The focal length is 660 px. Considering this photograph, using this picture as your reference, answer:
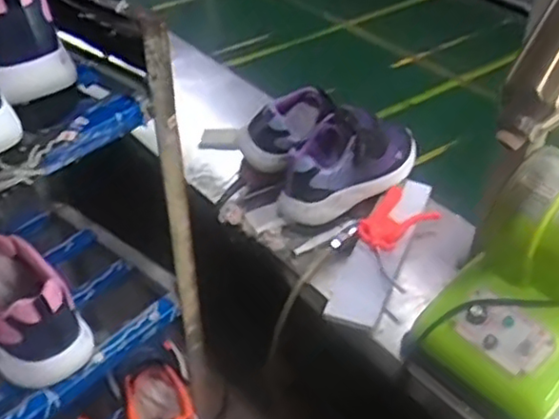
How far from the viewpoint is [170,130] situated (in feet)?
1.938

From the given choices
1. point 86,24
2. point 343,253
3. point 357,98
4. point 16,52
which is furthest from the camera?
point 357,98

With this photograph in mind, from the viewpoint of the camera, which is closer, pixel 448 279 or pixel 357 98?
pixel 448 279

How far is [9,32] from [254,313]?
118.3 cm

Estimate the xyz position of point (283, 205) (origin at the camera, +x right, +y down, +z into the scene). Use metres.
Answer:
(0.006, -0.006, 0.936)

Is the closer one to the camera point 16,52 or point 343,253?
point 16,52

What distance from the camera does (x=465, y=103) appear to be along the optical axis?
1.054m

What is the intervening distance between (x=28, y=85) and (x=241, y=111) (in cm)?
83.9

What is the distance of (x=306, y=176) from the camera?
34.60 inches

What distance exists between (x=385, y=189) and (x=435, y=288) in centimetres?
16.5

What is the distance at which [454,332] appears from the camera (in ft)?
2.365

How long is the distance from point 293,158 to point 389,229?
16.3cm

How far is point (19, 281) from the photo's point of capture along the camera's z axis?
0.658 metres

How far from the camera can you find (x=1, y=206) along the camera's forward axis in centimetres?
160.9

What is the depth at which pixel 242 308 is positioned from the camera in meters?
1.633

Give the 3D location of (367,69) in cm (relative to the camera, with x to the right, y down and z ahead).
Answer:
(17.4, -27.6, 132.5)

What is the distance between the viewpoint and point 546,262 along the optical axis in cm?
70.4

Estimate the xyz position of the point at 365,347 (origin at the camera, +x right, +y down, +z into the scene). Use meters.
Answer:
(0.106, 0.169, 0.808)

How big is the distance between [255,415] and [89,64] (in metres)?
1.077

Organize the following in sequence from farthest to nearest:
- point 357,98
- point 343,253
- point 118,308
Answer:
point 357,98, point 118,308, point 343,253

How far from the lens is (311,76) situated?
1.463 metres

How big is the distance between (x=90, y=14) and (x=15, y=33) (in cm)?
7.7

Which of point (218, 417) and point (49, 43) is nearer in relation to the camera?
point (49, 43)
